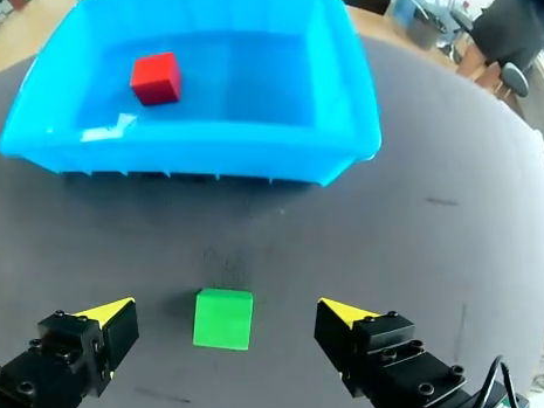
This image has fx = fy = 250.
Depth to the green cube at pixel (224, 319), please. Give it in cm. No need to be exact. 12 centimeters.
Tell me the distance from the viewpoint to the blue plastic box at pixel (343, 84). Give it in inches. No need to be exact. 5 inches.
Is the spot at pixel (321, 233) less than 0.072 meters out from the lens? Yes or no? No.
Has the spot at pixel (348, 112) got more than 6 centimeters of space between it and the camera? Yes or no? Yes.
